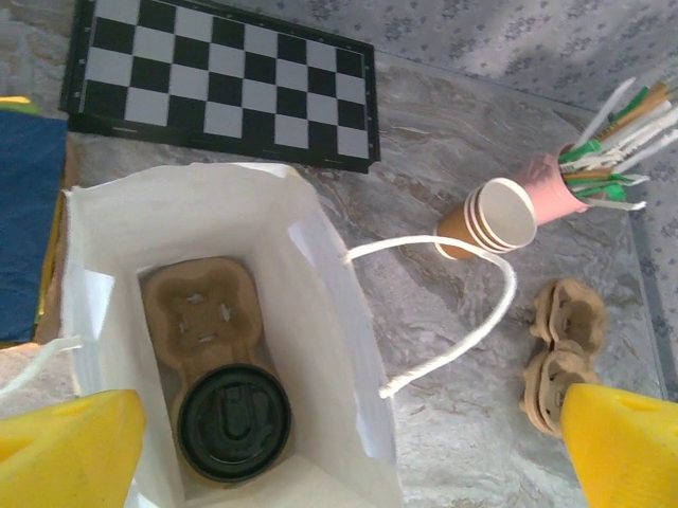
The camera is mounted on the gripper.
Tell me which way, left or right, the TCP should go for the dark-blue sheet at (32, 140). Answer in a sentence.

The lateral correction needed for the dark-blue sheet at (32, 140) is to the left.

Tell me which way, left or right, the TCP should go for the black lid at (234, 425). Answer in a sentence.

The lateral correction needed for the black lid at (234, 425) is to the left.

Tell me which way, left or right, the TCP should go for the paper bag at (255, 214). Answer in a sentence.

The lateral correction needed for the paper bag at (255, 214) is to the left.

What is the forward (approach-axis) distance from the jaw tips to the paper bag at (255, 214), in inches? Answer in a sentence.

The forward offset of the paper bag at (255, 214) from the gripper's fingertips along the tool axis is 8.9 inches.

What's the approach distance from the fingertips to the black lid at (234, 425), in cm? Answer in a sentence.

Along where the gripper points, the separation between its tips and the black lid at (234, 425) is 16.0 centimetres.

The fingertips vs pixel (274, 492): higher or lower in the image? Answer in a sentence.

In the image, the fingertips appear higher than pixel (274, 492).

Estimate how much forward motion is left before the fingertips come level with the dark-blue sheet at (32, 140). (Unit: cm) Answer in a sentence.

In the gripper's forward direction, the gap from the tips to the dark-blue sheet at (32, 140) measures 30.8 centimetres.

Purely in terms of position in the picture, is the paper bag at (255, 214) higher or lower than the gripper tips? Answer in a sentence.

In the picture, the paper bag at (255, 214) appears higher than the gripper tips.

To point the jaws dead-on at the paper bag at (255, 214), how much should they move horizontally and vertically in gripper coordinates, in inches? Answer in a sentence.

To center the paper bag at (255, 214) on the tool axis, the gripper moves 2.8 inches to the left and 1.4 inches down.

